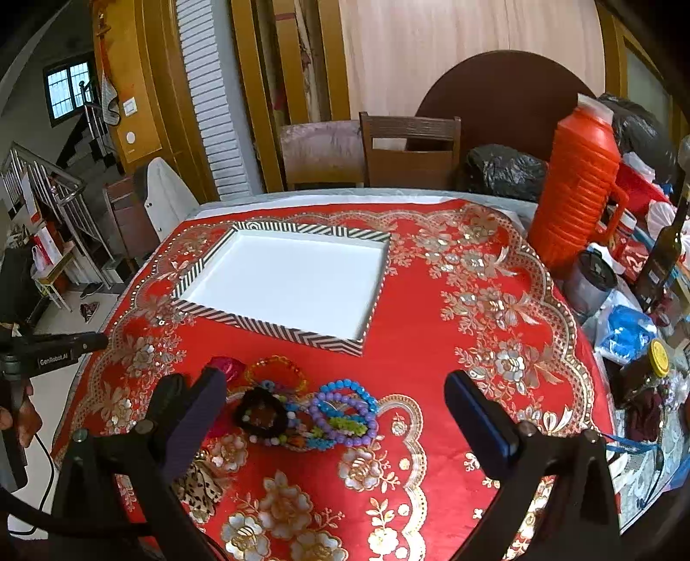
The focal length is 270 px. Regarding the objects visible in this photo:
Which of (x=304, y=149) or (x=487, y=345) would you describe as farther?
(x=304, y=149)

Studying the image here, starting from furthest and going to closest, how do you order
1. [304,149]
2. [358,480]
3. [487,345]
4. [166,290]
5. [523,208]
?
[304,149] → [523,208] → [166,290] → [487,345] → [358,480]

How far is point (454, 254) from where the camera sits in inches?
17.52

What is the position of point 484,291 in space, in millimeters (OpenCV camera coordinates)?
(246, -7, 378)

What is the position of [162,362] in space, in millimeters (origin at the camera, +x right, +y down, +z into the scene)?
(-263, 104, 336)

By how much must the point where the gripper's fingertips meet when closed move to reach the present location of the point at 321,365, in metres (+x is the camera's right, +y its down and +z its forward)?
(-0.016, 0.051, 0.191)

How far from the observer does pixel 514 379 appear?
0.27 metres

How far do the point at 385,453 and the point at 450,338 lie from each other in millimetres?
174

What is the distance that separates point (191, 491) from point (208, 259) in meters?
0.40

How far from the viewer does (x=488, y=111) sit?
752 mm

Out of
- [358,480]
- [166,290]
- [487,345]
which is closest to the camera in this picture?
[358,480]

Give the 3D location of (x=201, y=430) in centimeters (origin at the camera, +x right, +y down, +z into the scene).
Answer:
(-4.9, 5.1, 8.1)

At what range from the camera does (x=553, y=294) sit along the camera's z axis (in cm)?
31.2

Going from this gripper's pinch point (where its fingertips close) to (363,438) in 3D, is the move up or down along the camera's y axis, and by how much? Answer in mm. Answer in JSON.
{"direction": "down", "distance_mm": 110}

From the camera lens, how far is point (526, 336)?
1.010ft

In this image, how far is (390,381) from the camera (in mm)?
297

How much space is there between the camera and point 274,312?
385 mm

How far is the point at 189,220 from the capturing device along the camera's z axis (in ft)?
2.17

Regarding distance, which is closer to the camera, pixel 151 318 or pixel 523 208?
pixel 151 318

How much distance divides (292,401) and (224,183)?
48.22 inches

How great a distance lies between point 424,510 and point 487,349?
8.65 inches

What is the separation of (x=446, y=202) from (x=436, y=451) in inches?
21.51

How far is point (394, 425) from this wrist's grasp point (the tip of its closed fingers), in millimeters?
178

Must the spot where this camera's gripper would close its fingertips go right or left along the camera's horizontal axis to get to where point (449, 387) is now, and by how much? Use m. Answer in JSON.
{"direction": "right", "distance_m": 0.049}

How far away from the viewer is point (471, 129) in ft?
2.64

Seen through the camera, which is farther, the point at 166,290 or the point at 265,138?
the point at 265,138

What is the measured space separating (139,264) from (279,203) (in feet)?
3.24
